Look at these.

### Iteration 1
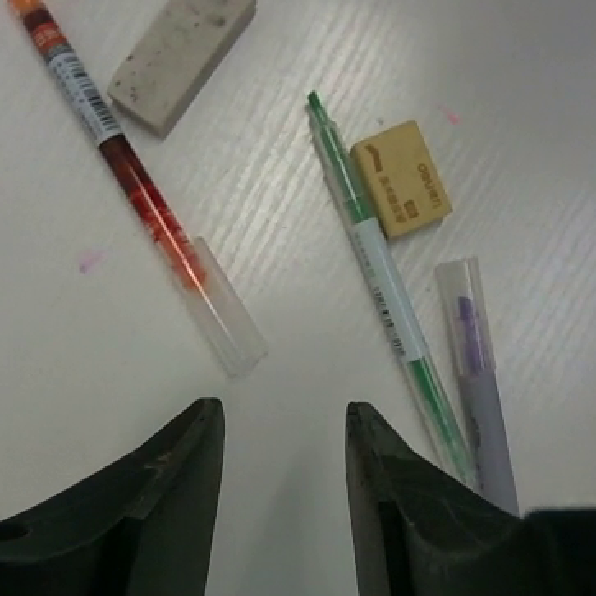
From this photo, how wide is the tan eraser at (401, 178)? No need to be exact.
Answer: 1in

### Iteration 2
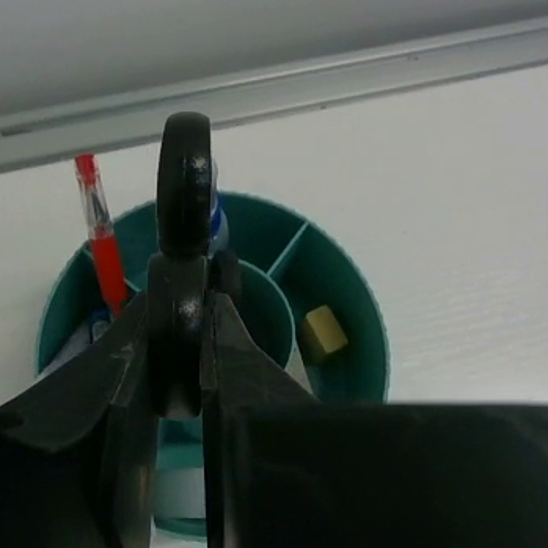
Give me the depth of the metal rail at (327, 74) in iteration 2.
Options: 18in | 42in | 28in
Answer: 18in
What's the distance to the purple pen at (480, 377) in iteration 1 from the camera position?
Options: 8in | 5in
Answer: 8in
